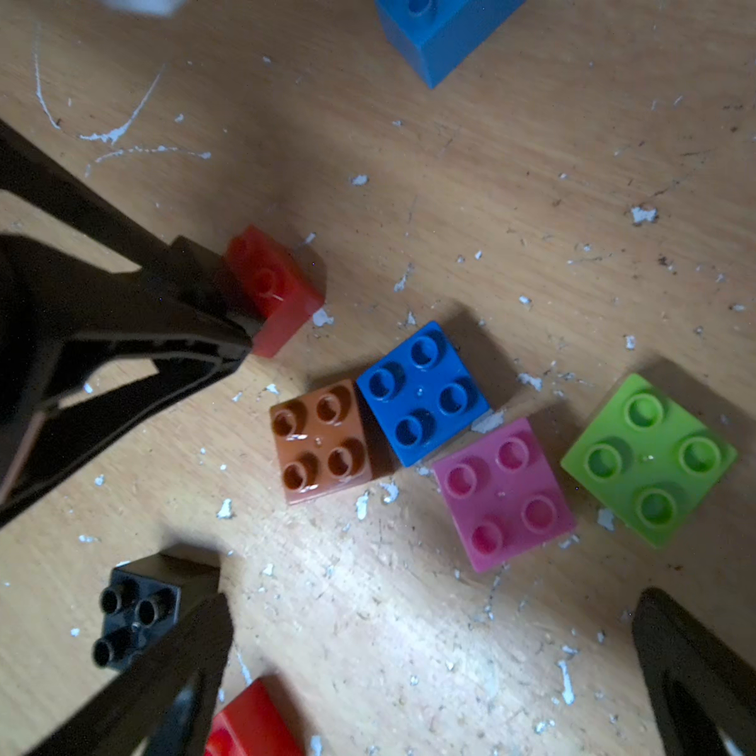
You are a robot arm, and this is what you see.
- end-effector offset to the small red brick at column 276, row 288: left: 0.050 metres, up: 0.048 metres, forward: 0.078 metres
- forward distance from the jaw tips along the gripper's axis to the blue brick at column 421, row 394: 0.050 metres
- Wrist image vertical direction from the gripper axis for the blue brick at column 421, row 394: up
